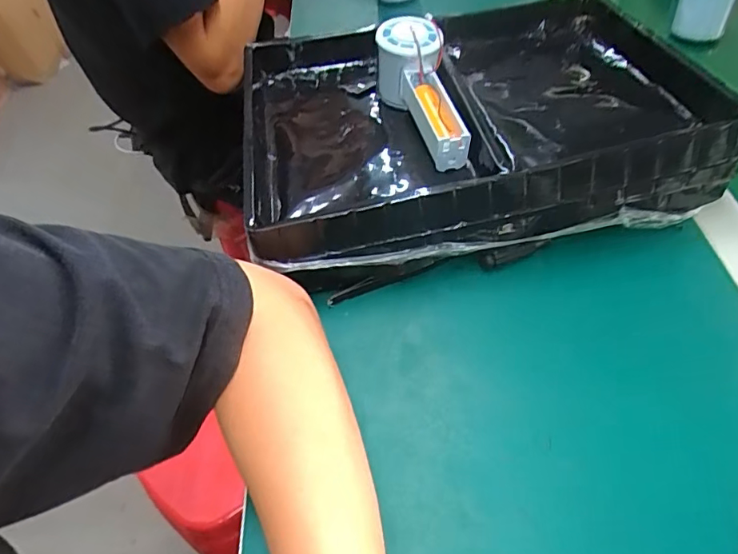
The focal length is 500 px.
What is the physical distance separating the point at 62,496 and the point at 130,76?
0.663 meters

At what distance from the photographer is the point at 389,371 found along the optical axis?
342 mm

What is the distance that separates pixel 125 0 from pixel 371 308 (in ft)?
1.827

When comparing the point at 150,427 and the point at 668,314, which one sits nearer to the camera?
the point at 150,427

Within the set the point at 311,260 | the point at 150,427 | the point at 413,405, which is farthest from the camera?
the point at 311,260

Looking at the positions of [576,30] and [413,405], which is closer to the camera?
[413,405]

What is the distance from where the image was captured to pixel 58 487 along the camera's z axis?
255 mm

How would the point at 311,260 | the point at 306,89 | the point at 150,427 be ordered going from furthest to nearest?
1. the point at 306,89
2. the point at 311,260
3. the point at 150,427

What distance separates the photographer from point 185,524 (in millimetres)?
590

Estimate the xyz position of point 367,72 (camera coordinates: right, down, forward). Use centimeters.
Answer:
(-0.1, -21.2, 53.6)

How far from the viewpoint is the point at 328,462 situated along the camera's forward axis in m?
0.242

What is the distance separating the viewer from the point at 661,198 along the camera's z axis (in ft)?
1.259

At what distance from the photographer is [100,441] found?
0.246m

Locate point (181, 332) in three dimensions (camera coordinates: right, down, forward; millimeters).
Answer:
(-91, 27, 250)

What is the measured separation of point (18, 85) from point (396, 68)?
2572mm

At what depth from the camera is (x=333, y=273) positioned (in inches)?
14.65

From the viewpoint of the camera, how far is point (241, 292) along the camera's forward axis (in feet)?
0.936

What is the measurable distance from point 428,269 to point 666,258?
0.599 ft

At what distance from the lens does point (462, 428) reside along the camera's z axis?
0.315 m

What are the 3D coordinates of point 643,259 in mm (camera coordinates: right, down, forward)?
(212, -13, 379)

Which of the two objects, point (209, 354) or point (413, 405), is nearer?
point (209, 354)

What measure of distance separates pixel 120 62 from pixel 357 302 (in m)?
0.592
